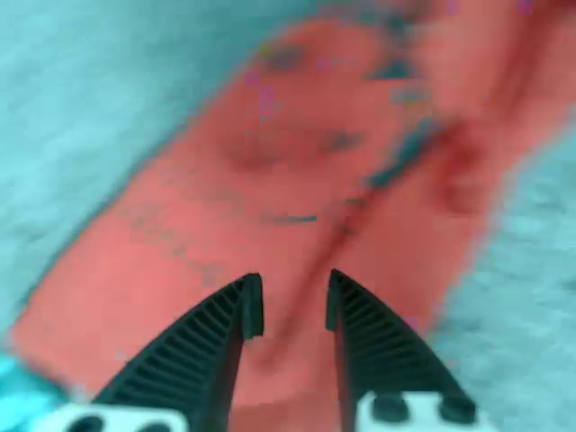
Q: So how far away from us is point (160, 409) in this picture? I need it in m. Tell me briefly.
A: Depth: 0.079 metres.
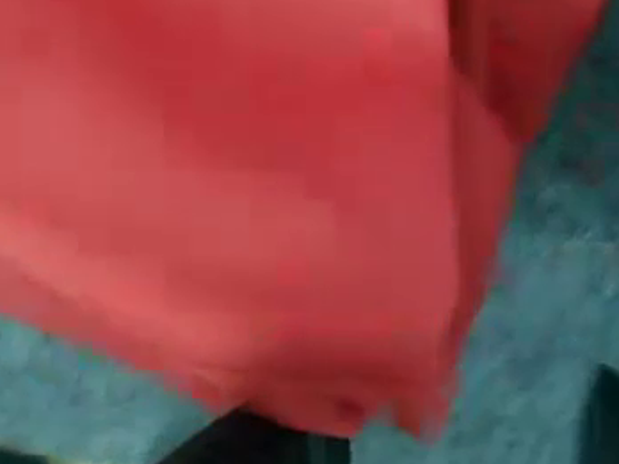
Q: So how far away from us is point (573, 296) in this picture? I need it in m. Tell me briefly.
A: Depth: 0.161 metres.
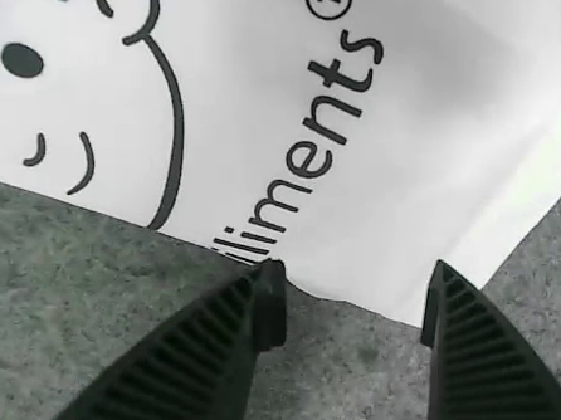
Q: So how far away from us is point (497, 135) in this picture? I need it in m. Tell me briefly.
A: Depth: 0.153 metres.
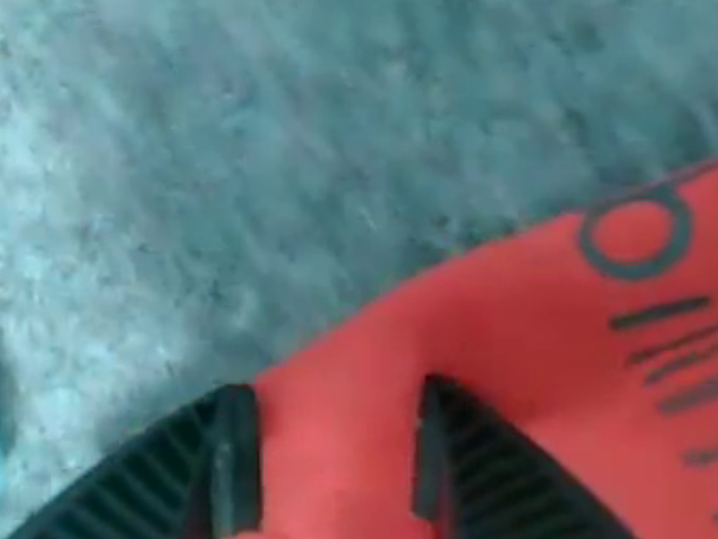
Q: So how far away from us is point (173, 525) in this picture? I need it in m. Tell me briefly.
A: Depth: 0.102 metres.
